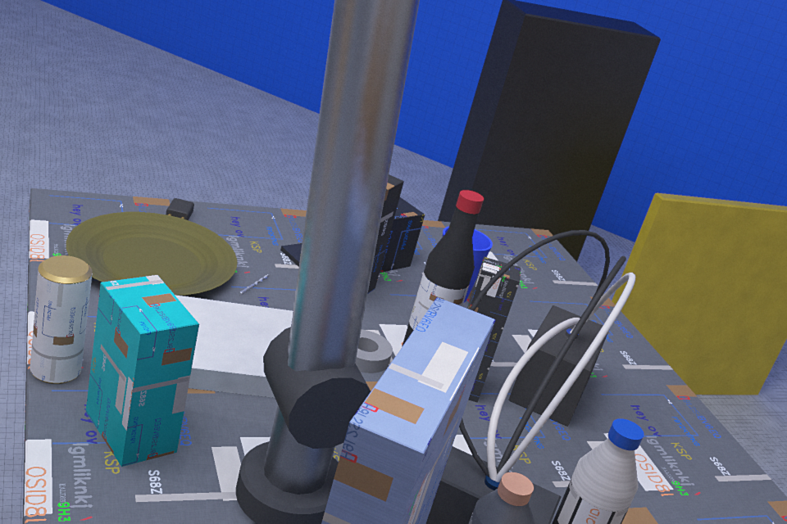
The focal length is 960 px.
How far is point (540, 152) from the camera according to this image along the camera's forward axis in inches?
96.03

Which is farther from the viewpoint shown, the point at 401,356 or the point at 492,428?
the point at 492,428

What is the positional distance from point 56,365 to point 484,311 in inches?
18.99

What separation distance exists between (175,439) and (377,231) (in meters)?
0.332

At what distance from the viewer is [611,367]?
1.351 metres

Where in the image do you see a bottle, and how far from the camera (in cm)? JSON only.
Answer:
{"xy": [449, 261], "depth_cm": 117.7}

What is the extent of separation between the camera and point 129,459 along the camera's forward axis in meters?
0.946

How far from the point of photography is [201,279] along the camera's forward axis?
127.3 centimetres

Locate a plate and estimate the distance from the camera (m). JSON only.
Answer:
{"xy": [153, 250], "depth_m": 1.319}

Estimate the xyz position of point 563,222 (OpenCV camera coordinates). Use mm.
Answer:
(457, -107, 2577)

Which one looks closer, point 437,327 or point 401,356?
point 401,356

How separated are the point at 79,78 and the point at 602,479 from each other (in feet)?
10.645

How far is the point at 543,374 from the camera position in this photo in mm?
1179

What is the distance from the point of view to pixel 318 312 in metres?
0.823

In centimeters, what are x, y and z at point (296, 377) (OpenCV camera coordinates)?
(-8.7, 10.3, 85.7)

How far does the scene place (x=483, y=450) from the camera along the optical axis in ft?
3.639

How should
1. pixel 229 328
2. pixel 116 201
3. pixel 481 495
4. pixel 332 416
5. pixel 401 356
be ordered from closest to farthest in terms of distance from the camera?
pixel 401 356, pixel 332 416, pixel 481 495, pixel 229 328, pixel 116 201

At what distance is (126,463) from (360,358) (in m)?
0.334

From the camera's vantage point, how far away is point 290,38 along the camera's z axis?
390.9 centimetres
